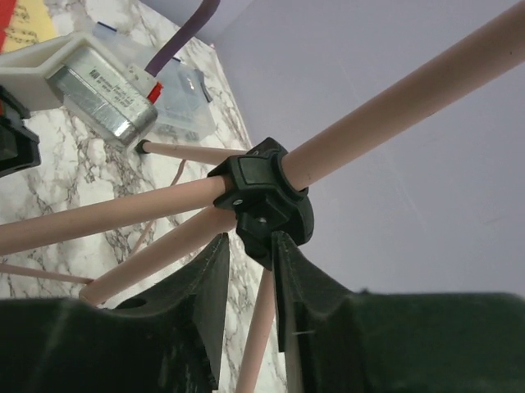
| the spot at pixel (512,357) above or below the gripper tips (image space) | below |
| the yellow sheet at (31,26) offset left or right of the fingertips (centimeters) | left: 28.0 |
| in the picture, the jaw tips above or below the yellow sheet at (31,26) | below |
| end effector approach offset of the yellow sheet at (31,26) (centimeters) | 33.5 |
